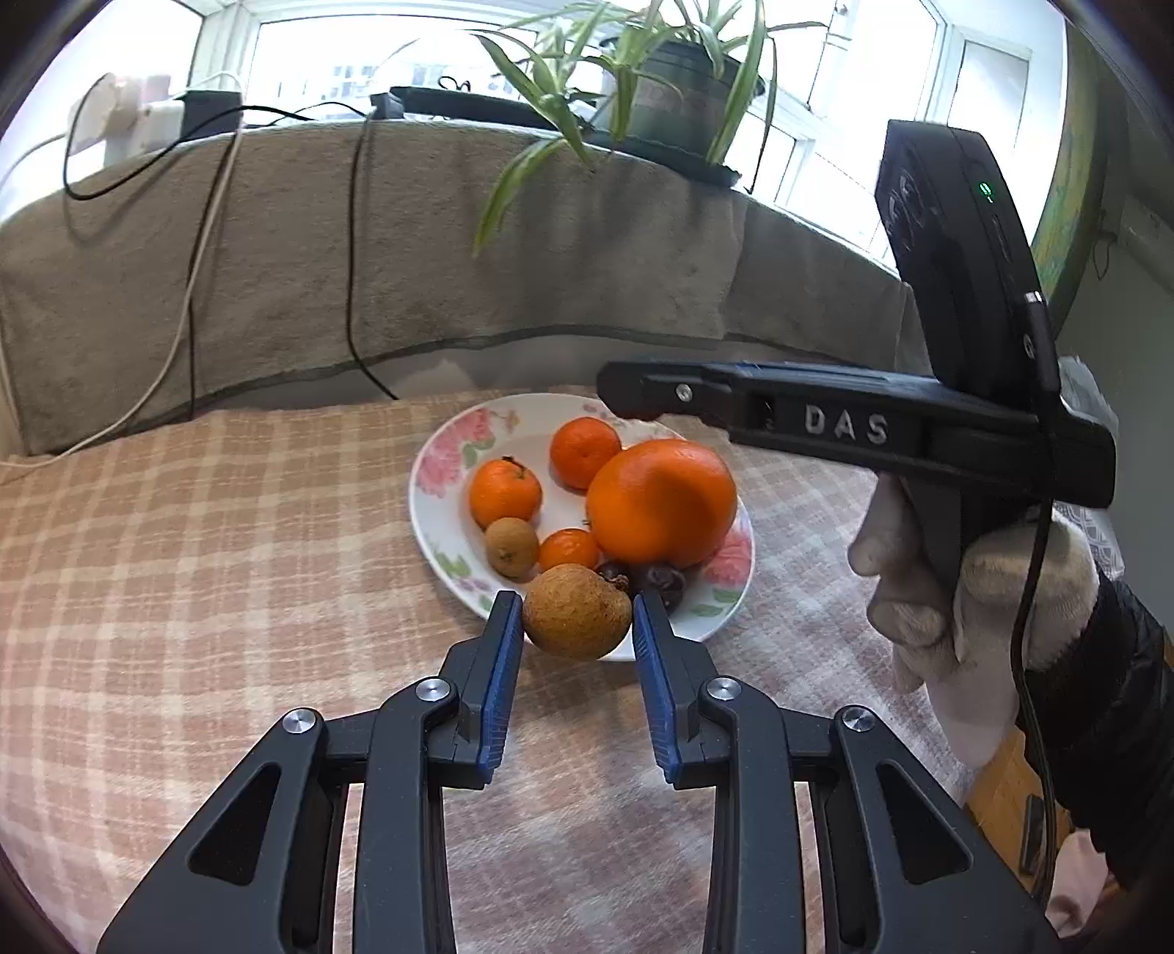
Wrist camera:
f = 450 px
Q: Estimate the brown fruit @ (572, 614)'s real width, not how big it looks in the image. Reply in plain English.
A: Looks like 2.8 cm.
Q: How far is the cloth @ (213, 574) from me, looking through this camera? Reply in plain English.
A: 16.7 cm or so.
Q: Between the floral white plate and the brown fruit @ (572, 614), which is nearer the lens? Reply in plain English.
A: Going with the brown fruit.
